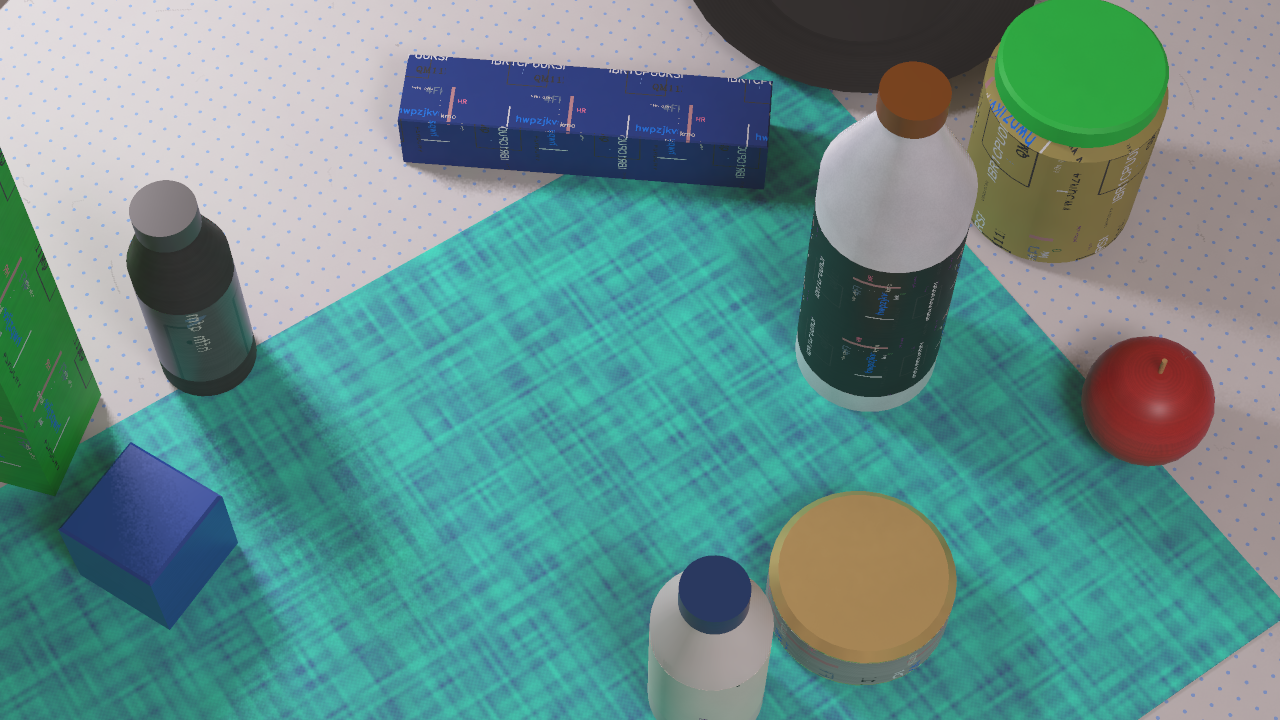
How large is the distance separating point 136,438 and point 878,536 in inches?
14.11

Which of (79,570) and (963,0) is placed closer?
(79,570)

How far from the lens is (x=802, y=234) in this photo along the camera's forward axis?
1.16 m

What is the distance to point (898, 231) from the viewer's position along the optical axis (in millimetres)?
976

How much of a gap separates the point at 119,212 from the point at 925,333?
0.42 m

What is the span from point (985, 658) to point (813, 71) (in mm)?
329

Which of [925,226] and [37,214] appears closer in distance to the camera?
[925,226]

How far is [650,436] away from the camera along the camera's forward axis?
110.3cm

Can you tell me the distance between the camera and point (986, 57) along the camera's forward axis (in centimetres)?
119.7

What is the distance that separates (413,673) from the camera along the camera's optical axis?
1042mm

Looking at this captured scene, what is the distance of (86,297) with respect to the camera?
1139 mm

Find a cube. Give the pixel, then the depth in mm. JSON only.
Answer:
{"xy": [149, 535], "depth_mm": 1017}

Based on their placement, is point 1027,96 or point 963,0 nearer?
point 1027,96

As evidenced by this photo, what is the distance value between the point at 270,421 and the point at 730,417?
223 mm

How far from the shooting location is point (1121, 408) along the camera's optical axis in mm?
1058

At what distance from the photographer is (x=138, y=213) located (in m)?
1.01

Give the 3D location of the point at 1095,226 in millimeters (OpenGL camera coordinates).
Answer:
(224, 66, -1124)

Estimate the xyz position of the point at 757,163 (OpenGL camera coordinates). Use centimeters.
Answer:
(5.9, 9.9, -115.3)

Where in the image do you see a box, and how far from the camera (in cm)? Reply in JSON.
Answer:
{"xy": [585, 121], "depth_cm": 114.7}
